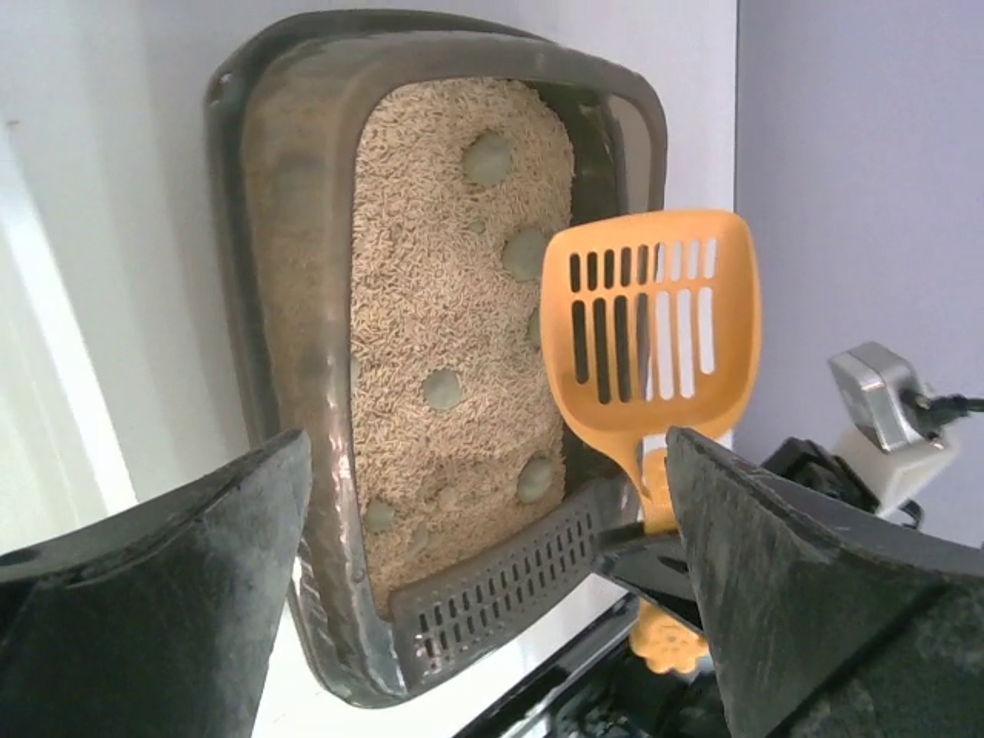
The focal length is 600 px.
| the litter box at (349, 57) approach depth from the jaw tips (centimetres) | 14.6 |
| end effector advance needed to reach the orange slotted scoop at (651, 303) (centimetres) | 12.6 |
| the orange slotted scoop lateral offset from jaws (centimetres; use signs: + is right) | +7.7 |
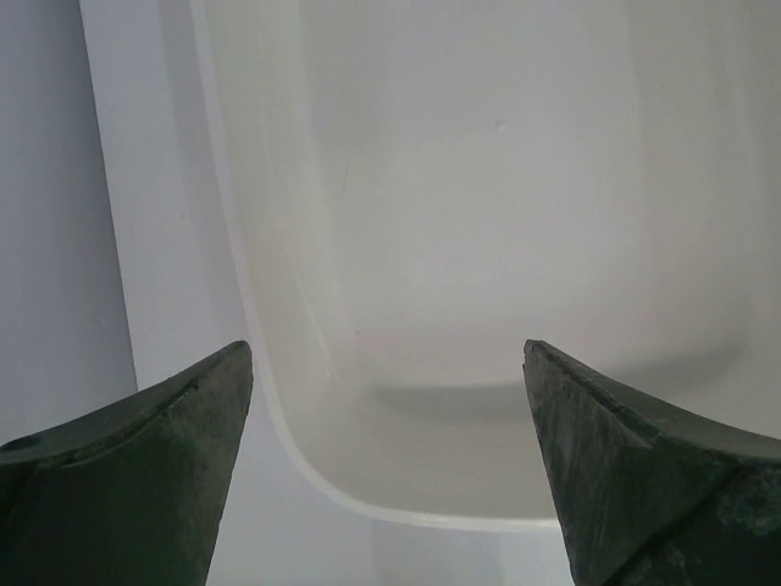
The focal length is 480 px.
| the white tub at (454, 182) approach depth from the jaw tips (centimetres) | 19.1 |
| the white tub lateral offset from jaws (centimetres; use signs: + is right) | +4.6 |
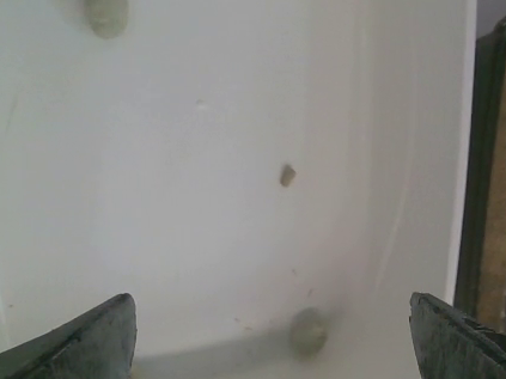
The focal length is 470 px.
| the litter box at (77, 167) approach depth from the jaw tips (centimetres) | 14.5 |
| the litter box at (77, 167) lateral offset from jaws (centimetres; positive means right) | -12.4 |
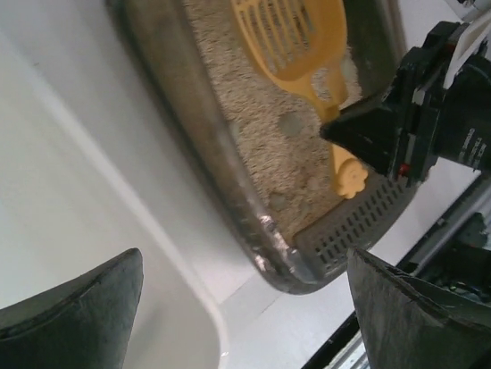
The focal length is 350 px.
| the orange slotted scoop approach depth from the jaw tips (centimetres) | 22.1 |
| the orange slotted scoop lateral offset from jaws (centimetres; count right as positive) | +2.8 |
